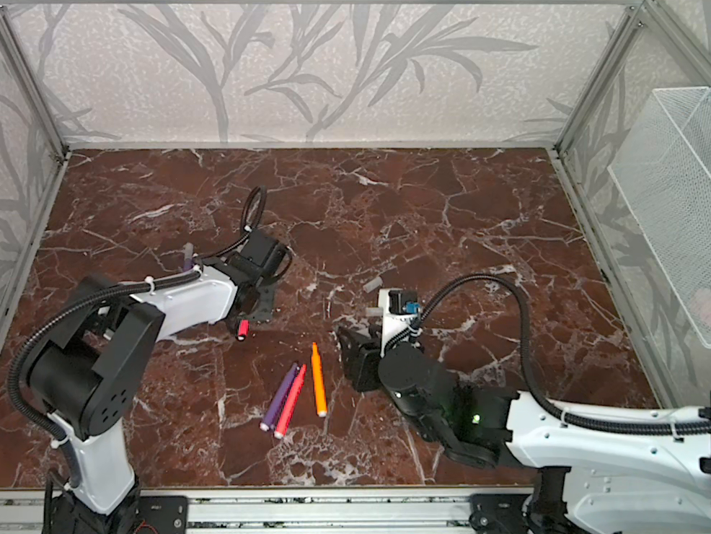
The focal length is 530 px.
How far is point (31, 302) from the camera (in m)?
0.988
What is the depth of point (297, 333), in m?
0.946
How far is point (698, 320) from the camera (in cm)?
74.4
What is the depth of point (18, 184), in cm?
111.8
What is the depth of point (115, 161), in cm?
122.3
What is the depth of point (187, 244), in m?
1.056
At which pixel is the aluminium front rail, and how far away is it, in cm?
(223, 525), 76.5 cm
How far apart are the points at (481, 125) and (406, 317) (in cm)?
70.3
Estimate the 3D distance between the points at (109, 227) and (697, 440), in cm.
97.6
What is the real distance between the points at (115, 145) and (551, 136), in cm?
104.1
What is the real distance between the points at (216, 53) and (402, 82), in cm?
40.4
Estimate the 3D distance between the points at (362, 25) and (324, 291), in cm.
52.5
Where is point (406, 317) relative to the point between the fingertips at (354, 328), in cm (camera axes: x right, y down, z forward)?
5.4, -4.4, -11.3
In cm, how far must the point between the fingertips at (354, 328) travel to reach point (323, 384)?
13.4
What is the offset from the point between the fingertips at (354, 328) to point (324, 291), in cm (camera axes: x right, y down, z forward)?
-3.3, -2.2, 18.6
